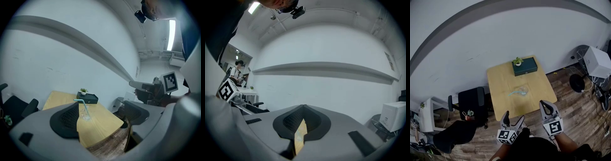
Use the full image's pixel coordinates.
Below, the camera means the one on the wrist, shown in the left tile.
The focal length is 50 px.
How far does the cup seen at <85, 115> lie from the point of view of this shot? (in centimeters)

About 27.2 centimeters from the camera.

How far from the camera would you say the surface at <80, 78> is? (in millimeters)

The surface at <80, 78> sits about 636 millimeters away.

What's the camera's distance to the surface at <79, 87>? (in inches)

Estimated at 25.3 inches.

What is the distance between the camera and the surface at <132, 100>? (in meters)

0.803 meters, roughly.

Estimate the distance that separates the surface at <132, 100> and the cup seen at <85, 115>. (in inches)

My estimate is 36.1 inches.

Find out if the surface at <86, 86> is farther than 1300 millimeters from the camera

No

